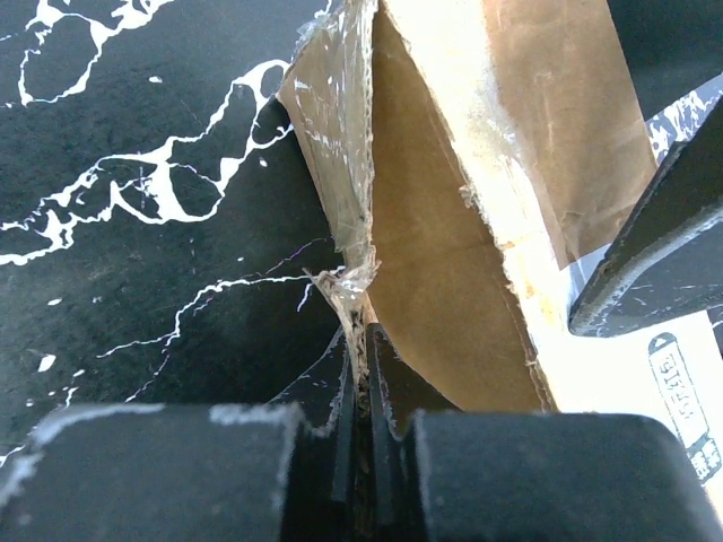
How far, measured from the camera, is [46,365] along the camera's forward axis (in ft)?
0.361

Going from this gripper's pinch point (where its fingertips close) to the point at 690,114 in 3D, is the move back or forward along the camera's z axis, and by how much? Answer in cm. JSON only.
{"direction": "forward", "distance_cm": 18.1}

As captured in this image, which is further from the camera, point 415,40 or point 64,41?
point 64,41

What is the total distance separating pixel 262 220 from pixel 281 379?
2.04 inches

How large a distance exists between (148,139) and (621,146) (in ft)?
0.425

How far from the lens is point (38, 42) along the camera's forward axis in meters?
0.119

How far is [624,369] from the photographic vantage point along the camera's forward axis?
11.6 cm

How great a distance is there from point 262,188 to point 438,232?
0.068 metres

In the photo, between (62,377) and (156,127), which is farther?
(156,127)

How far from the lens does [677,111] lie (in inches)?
12.58

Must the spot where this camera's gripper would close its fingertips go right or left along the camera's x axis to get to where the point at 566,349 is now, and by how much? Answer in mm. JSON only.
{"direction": "right", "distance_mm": 49}

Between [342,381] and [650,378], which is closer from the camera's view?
[342,381]

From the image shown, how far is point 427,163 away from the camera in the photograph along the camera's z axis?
0.100m

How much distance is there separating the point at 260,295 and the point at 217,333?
18 millimetres

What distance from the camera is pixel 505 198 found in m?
0.098

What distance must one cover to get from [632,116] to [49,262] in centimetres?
15.1

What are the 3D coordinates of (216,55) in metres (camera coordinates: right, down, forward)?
(-0.049, -0.072, 0.144)

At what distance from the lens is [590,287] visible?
0.103 m

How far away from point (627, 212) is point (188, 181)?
0.123 metres

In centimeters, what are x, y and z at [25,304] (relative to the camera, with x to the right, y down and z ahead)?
(-8.5, 0.7, 11.0)

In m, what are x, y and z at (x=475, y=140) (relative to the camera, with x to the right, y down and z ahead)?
(0.024, -0.029, 0.096)

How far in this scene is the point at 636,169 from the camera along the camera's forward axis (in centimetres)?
10.9

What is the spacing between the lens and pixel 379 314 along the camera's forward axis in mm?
142

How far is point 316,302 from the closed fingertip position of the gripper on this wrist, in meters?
0.018

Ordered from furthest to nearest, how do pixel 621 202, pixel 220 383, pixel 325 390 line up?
pixel 220 383
pixel 621 202
pixel 325 390

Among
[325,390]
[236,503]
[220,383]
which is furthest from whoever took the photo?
[220,383]

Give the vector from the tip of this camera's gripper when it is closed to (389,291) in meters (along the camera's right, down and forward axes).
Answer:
(0.009, -0.015, -0.016)
